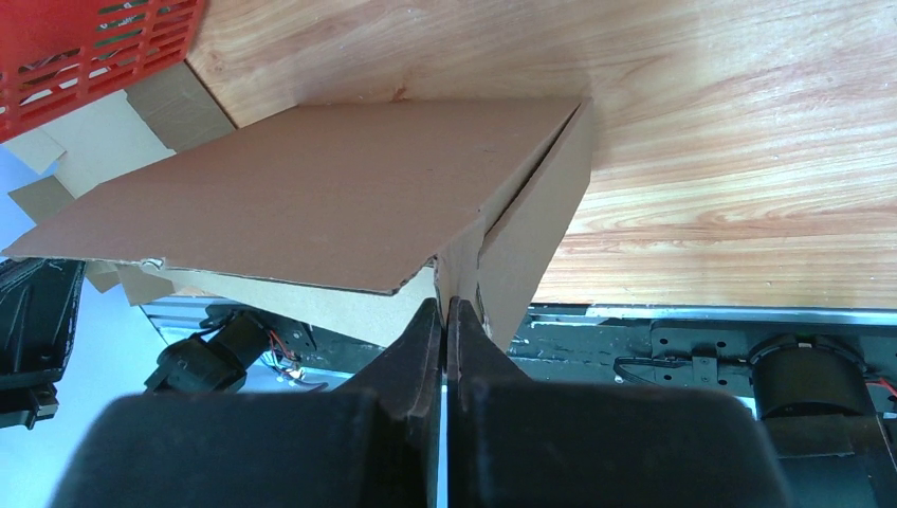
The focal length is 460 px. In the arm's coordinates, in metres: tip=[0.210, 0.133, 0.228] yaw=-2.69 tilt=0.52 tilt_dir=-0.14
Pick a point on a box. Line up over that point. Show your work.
Box: pixel (357, 209)
Spot straight below the gripper: (572, 115)
Offset right in the image ≈ -0.040 m
Offset up in the image ≈ 0.016 m (measured parallel to the ground, though from here the point appears below the landing spot)
Image right, in the arm's axes = (cos(yaw), sin(yaw)) = (cos(-2.69), sin(-2.69)) = (-0.900, -0.436)
Image up, in the arm's axes = (-sin(yaw), cos(yaw)) = (0.436, -0.900)
Move = offset right × image right + offset up × image up = -0.040 × (-0.900, -0.436) + 0.016 × (0.436, -0.900) = (0.043, 0.003) m
Goal = tip + move = (0.210, 0.133) + (0.043, 0.003) = (0.253, 0.136) m
Distance to move = √(0.043² + 0.003²) = 0.043 m
Lined up to begin with (within 0.02 m)? 0.043 ≥ 0.02, so no
